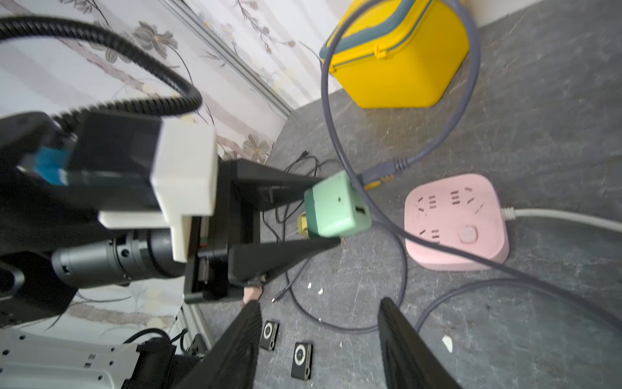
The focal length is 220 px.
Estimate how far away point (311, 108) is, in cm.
74.1
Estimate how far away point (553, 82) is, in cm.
26.1
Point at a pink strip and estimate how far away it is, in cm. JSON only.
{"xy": [454, 218], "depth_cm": 24.0}
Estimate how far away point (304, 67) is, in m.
0.70
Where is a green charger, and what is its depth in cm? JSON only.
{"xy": [331, 209], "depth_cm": 14.9}
